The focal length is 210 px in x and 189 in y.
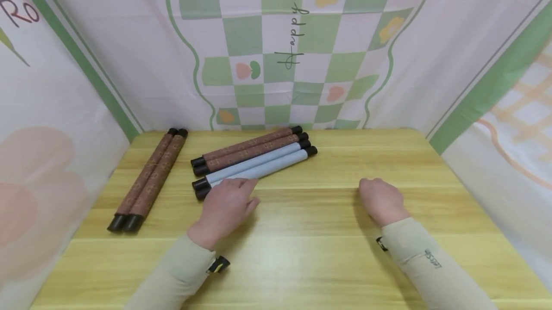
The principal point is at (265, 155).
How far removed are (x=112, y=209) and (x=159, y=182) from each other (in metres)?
0.135

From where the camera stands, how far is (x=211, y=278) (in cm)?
41.5

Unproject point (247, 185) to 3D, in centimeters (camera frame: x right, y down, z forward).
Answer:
(-3.7, 7.1, 43.3)

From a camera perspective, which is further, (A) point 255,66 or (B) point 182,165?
(B) point 182,165

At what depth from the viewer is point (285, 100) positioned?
63.5cm

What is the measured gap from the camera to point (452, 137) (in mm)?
618

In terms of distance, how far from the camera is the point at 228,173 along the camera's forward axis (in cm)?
57.1

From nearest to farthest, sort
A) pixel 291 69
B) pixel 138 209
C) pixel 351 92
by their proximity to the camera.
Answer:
pixel 138 209, pixel 291 69, pixel 351 92

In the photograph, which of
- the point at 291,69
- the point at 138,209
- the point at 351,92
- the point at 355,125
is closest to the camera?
the point at 138,209

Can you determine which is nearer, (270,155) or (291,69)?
(291,69)

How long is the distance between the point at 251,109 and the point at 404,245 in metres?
0.538

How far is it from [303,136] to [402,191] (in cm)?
33.1

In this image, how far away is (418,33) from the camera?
0.516m

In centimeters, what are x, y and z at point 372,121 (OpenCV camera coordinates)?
(36.9, -12.9, 71.5)

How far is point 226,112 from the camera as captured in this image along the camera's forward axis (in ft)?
2.201

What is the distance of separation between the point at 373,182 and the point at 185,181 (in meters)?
0.485

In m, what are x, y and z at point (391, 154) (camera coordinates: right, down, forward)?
(0.404, 0.000, 0.662)

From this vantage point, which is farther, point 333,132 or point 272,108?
point 333,132

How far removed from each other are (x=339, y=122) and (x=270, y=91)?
11.28 inches

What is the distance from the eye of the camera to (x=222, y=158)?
604mm

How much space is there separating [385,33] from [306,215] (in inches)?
19.93

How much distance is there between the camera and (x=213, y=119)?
0.697m

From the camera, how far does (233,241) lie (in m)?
0.462
